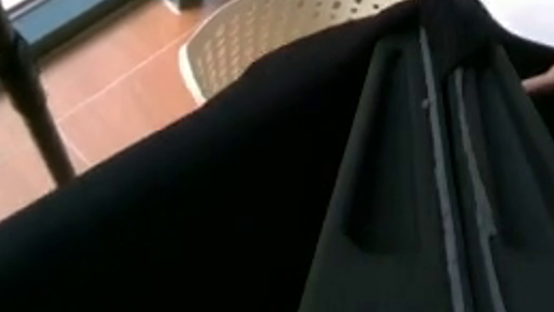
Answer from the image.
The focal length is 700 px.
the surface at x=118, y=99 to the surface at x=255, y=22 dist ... 0.4 meters.
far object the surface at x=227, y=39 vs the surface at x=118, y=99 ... The surface at x=118, y=99.
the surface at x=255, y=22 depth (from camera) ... 1.3 meters.
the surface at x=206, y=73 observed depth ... 1.2 meters.
